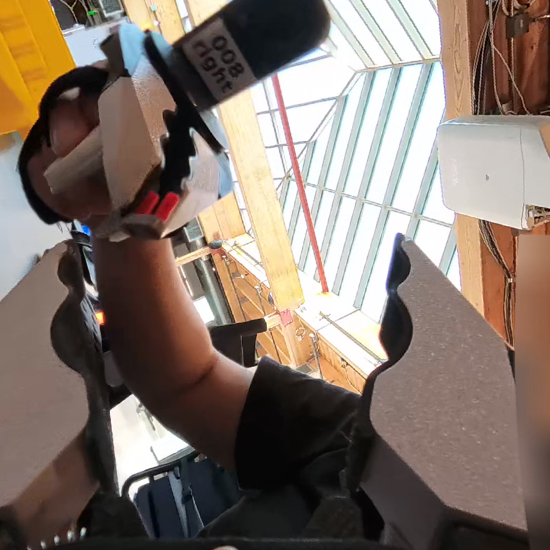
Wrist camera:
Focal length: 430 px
**Could you estimate how far the spot at (21, 16) is from the camera? Round it.**
It's about 38 centimeters away.

**the camera and the spot at (73, 216) less than 10 centimeters apart?**
nope

**Any idea how far the spot at (204, 362) is from the spot at (73, 216)? Round it.**
roughly 21 centimeters

